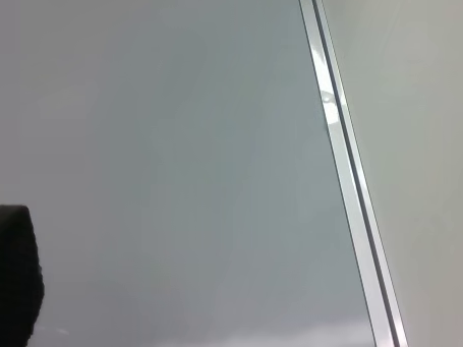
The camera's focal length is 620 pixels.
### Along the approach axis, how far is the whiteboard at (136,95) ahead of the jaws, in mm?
312 millimeters

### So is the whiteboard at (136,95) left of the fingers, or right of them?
Left

